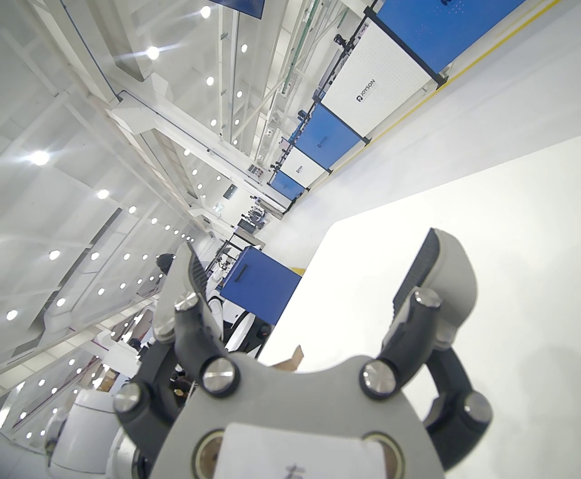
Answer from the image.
Q: Pixel 113,142 is how far from the camera?
A: I'd say 12.7 ft.
Q: Would you say pixel 75,174 lies more than 6 ft from where the camera is?
A: Yes.
Q: Depth to pixel 168,300, please.
A: Approximately 0.3 ft.
Q: Which has the lower depth value, pixel 416,36 or pixel 307,144?
A: Pixel 416,36.
